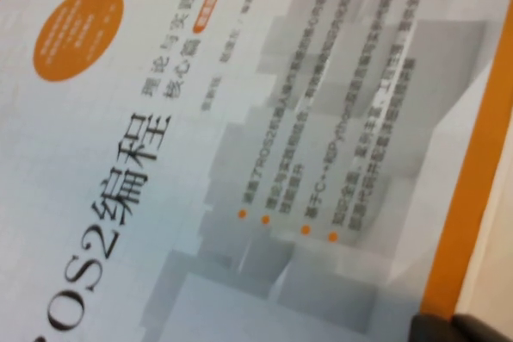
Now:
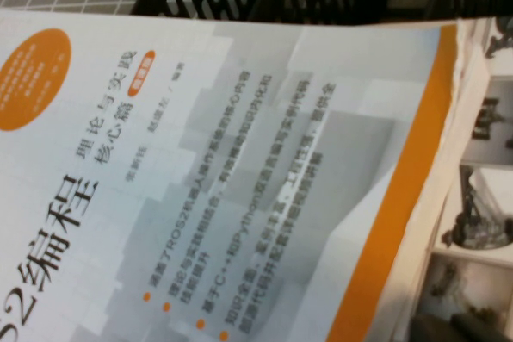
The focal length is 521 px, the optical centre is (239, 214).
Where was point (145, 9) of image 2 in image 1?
out of view
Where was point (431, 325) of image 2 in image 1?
on the gripper
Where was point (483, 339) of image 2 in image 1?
on the gripper
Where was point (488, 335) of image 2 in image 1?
on the gripper
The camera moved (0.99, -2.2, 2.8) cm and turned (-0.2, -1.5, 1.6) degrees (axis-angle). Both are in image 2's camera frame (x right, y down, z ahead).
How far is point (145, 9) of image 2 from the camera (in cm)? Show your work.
Match in image 1: out of view, so can't triangulate
Depth ≈ 29.4 cm
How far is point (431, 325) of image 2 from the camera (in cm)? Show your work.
Match in image 1: it moves with the camera, so can't triangulate
Depth ≈ 10.8 cm
